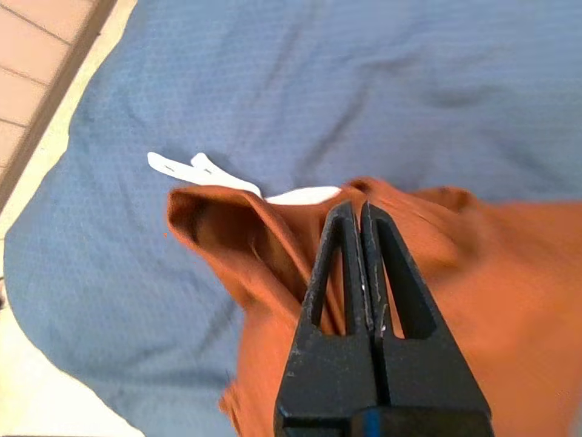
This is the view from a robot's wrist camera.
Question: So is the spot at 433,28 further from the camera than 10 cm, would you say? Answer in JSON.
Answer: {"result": true}

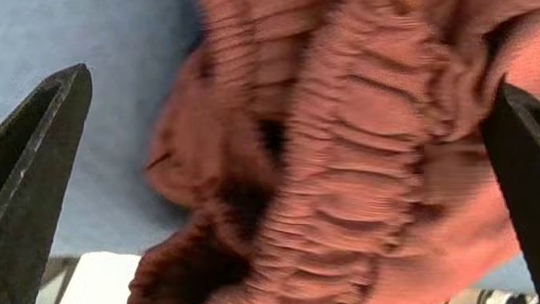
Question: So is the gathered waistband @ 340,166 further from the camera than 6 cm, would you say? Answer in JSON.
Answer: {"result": true}

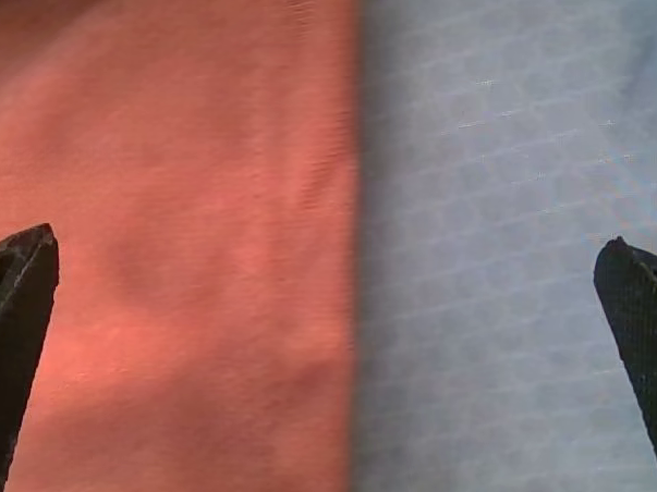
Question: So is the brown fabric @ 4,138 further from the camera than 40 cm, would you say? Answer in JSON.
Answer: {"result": false}

